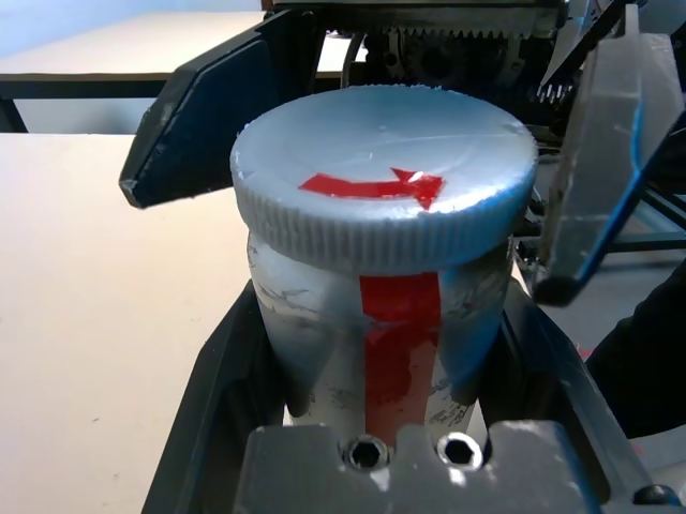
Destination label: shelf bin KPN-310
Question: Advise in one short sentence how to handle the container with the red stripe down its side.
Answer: Keep it upright and hold its body steady while turning the lid.

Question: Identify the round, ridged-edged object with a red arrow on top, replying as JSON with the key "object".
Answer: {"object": "screw cap"}

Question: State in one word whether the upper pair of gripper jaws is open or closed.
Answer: Open

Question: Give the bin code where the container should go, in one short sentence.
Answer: The container should go in bin KPN-310.

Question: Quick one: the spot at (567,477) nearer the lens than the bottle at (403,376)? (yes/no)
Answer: yes

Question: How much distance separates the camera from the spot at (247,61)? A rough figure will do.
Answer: 11 centimetres

